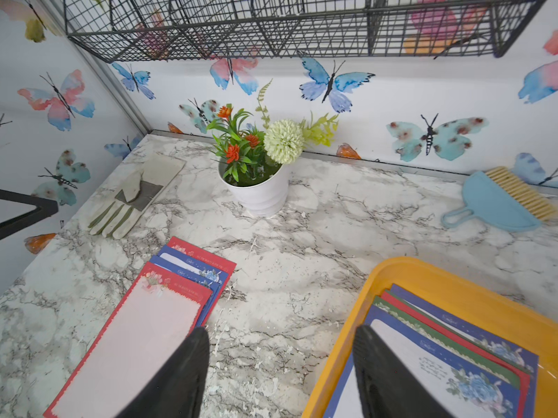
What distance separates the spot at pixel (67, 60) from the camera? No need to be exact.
Around 58 cm
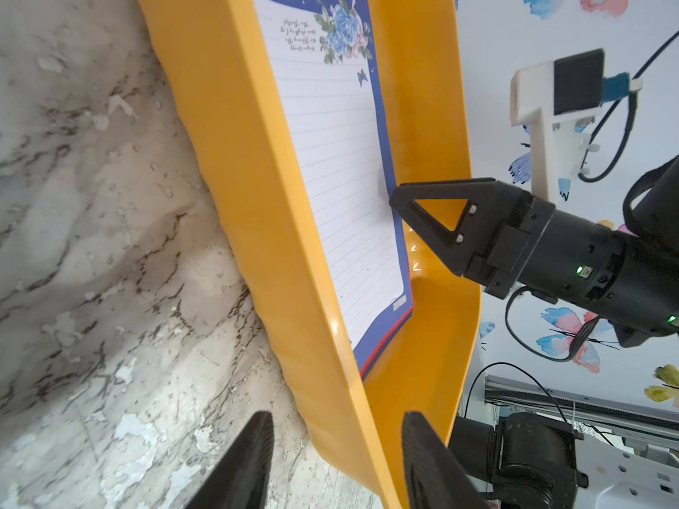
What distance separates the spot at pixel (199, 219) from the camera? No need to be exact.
Around 13 cm
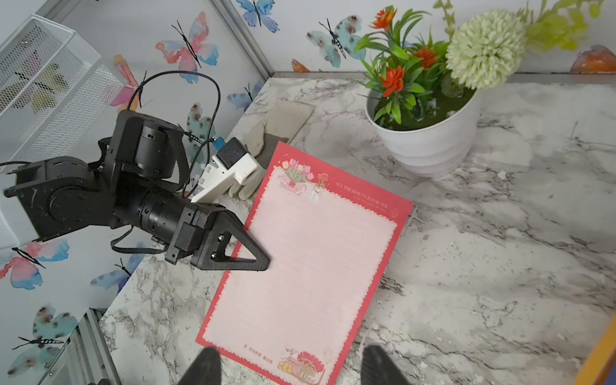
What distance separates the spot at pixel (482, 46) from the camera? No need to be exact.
Around 28 cm
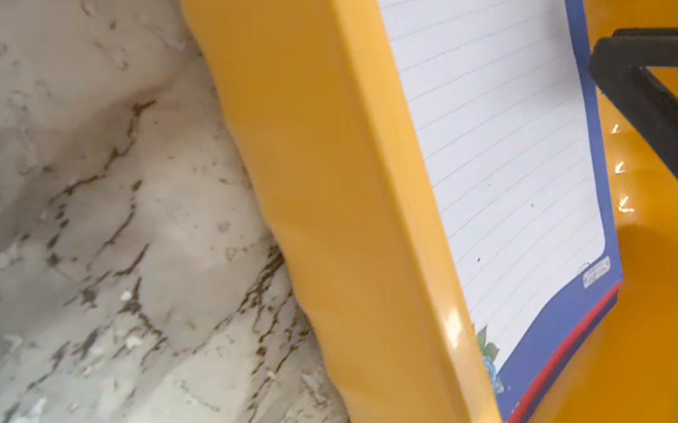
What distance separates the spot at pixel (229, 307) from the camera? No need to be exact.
Around 16 cm
